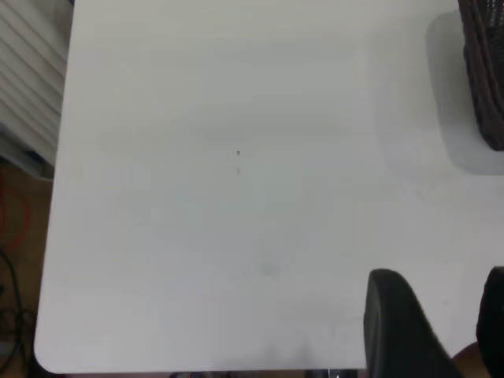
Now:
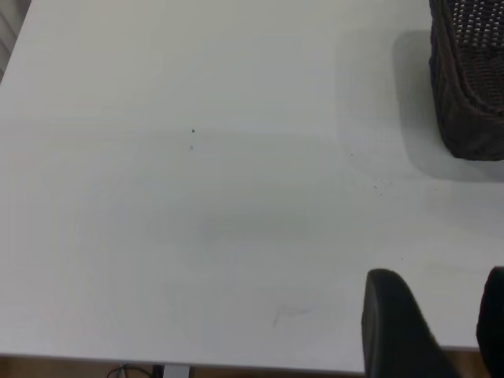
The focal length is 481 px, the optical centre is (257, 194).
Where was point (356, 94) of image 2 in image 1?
[391, 95]
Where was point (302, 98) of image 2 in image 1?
[339, 106]
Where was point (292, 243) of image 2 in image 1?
[343, 255]
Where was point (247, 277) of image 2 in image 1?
[306, 291]
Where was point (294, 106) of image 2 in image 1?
[332, 116]
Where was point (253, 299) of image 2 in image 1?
[313, 311]
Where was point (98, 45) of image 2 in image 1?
[141, 76]
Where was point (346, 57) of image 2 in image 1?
[379, 54]
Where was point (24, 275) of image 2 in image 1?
[119, 305]
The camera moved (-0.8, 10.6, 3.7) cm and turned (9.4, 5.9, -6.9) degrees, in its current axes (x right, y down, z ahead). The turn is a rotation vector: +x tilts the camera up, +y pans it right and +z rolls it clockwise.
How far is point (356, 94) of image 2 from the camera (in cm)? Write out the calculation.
Match in image 1: (391, 95)
Lens distortion: small
Corrected for the turn = (391, 95) rotated by (-9.4, -5.9, 6.9) degrees = (343, 190)
Shift in y = 190 - 94 = 96 px
Pixels from centre = 190 - 194 = -4 px
Depth = (focal length * move down - pixels from centre * move ahead) / shift = (481 * 10.6 - (-4) * 3.7) / 96 = (5098.6 - (-14.8)) / 96 = 5113.4 / 96 = 53.3 cm
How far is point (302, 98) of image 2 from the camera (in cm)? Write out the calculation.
Match in image 1: (339, 106)
Lens distortion: small
Corrected for the turn = (339, 106) rotated by (-9.4, -5.9, 6.9) degrees = (293, 194)
Shift in y = 194 - 98 = 96 px
Pixels from centre = 194 - 194 = 0 px
Depth = (focal length * move down - pixels from centre * move ahead) / shift = (481 * 10.6 - 0 * 3.7) / 96 = (5098.6 - 0) / 96 = 5098.6 / 96 = 53.1 cm
